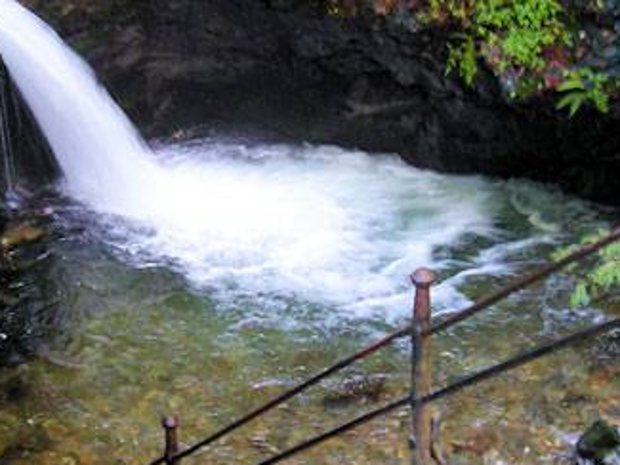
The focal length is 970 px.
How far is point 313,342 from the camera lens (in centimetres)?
636

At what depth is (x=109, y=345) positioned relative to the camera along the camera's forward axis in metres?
6.30

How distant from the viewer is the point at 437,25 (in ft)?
26.6

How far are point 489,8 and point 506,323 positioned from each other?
2.86 m

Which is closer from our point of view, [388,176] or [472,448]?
[472,448]

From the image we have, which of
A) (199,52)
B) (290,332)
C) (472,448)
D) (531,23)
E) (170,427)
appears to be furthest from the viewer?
(199,52)

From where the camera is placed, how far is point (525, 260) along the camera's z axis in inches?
290

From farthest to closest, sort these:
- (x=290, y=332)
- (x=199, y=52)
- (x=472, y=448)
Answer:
(x=199, y=52), (x=290, y=332), (x=472, y=448)

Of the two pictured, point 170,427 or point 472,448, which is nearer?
point 170,427

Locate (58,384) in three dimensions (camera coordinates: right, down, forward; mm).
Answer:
(-1533, 923, 5887)

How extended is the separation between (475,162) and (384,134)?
0.93m

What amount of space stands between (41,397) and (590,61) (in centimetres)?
485

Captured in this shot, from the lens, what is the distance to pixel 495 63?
7.88 m

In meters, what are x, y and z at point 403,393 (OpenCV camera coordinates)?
(0.56, 0.97, 5.86)

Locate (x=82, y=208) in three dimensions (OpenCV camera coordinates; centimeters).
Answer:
(-191, -20, 813)

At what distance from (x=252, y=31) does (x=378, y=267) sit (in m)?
2.95

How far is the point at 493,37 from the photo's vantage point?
312 inches

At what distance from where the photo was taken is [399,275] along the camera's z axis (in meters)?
7.21

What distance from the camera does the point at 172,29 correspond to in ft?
29.8

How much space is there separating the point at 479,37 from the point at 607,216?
180 cm

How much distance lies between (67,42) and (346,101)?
2.59 m

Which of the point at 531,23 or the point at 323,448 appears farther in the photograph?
the point at 531,23

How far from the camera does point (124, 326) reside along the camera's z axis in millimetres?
6507
